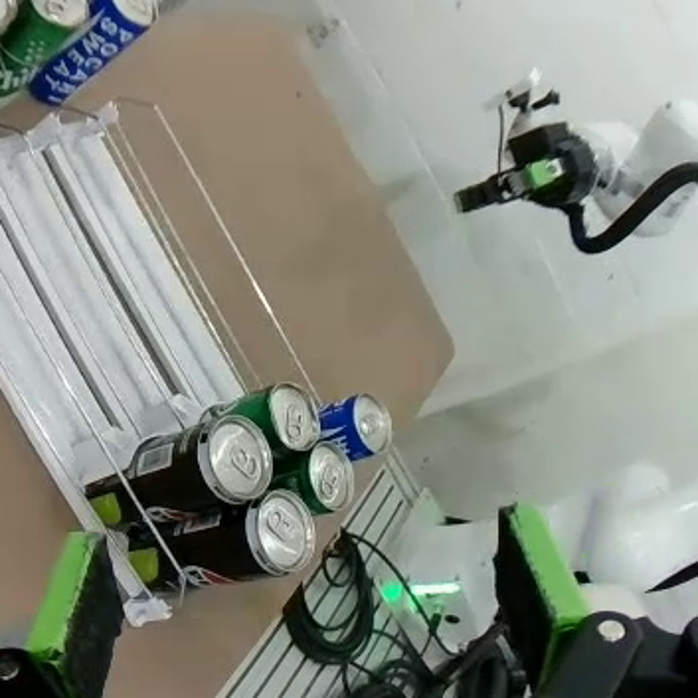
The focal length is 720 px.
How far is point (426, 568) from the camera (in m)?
0.978
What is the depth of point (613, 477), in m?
0.899
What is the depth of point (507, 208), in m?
1.968
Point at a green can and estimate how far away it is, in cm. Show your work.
Position in the image: (281, 408)
Edge pixels: (253, 391), (278, 458)
Size in the image = sqrt((278 - 253)^2 + (458 - 391)^2) = 72 px
Real size ≈ 4.9 cm
Distance = focal length * real size / size in the image = 720 * 4.9 / 72 = 49.0 cm
